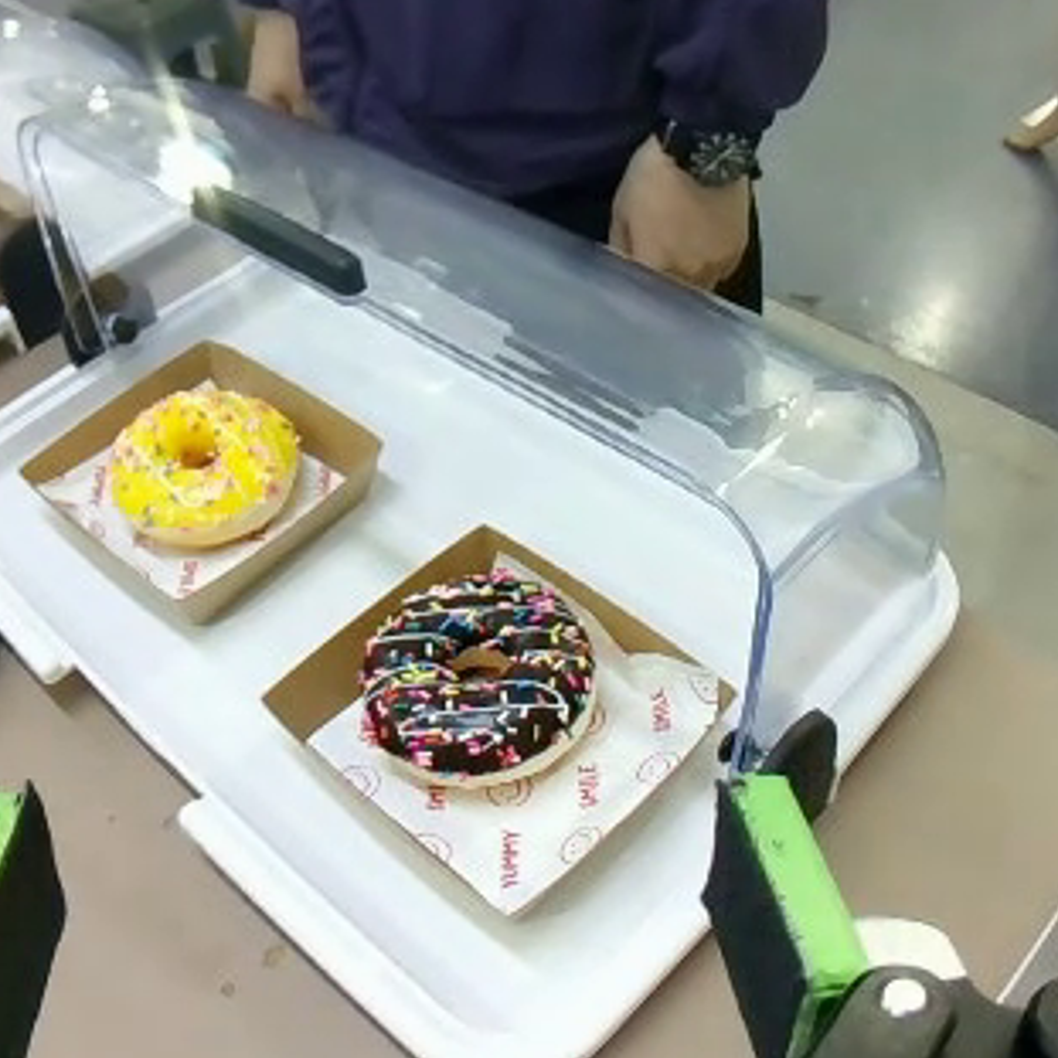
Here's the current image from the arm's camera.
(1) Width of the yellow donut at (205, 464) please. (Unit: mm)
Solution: about 94 mm
